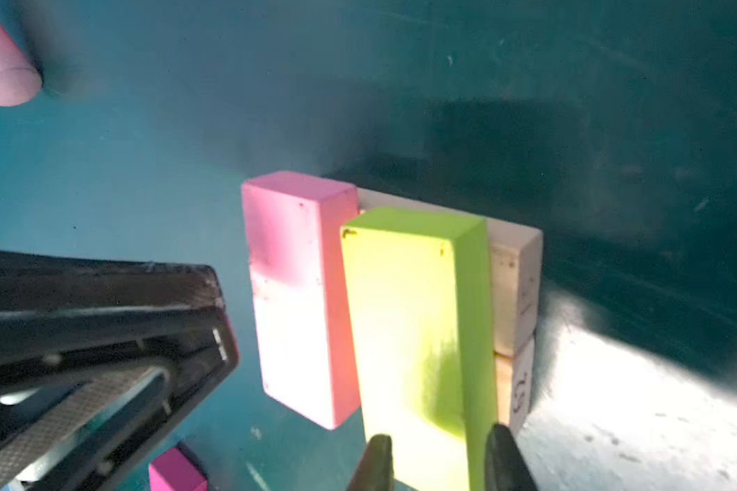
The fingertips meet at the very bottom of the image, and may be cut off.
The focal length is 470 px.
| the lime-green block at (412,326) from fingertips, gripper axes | left: 0.00 metres, up: 0.02 metres, forward: 0.01 metres |
